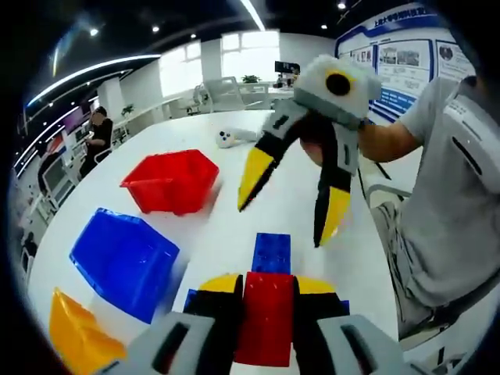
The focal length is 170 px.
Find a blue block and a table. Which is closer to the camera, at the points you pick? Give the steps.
Blue block: at (272, 251), depth ≈ 13.6 cm
Table: at (234, 144), depth ≈ 48.7 cm
Compare the depths: 13.6 < 48.7
Answer: blue block
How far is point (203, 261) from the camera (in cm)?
21.2
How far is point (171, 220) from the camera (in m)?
0.268
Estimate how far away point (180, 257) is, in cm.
21.5
